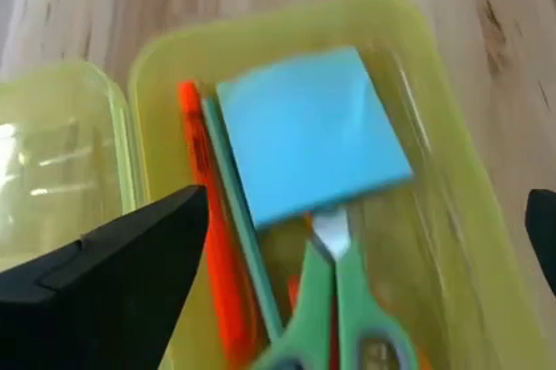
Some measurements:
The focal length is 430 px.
Are my finger tips less than 20 cm off from the orange marker at (238, 337)? Answer in JSON.
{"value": true}
How much lateral travel brings the tool tip in line with the scissors in cm? Answer in JSON. Use signs: + is right.
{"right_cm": -2.5}
What's the straight-line gap from fingertip to the lid at (23, 177) in cm? Answer in JSON.
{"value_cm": 19.6}
wrist cam says up or down from the tool axis for the scissors? Answer in JSON.
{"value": "down"}
After a 2.1 cm push forward along its pointing axis, is the end effector still shy of the scissors? Answer in JSON.
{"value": true}
